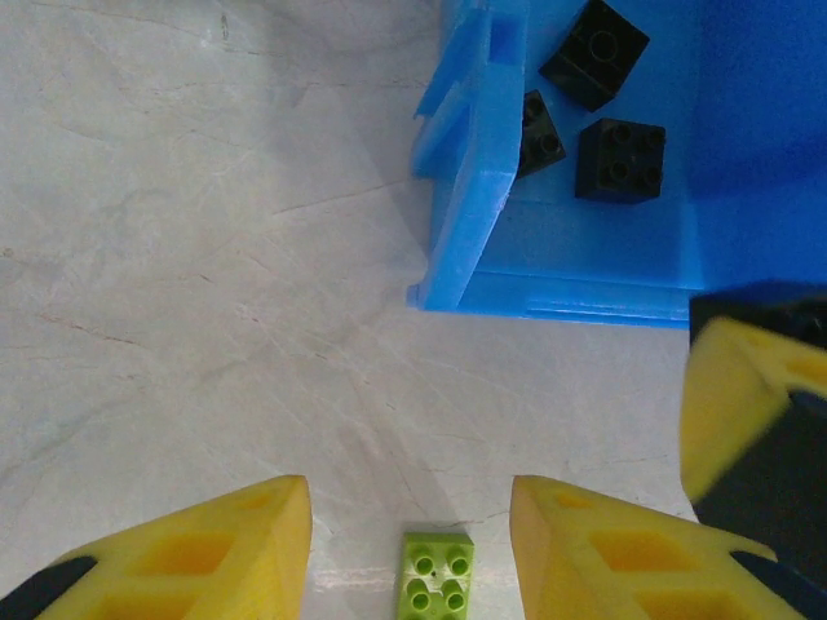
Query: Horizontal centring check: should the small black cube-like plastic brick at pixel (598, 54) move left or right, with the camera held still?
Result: Left.
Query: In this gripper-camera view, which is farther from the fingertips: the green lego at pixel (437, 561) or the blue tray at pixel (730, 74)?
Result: The blue tray.
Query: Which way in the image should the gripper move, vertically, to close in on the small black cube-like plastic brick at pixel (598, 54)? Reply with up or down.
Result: Up.
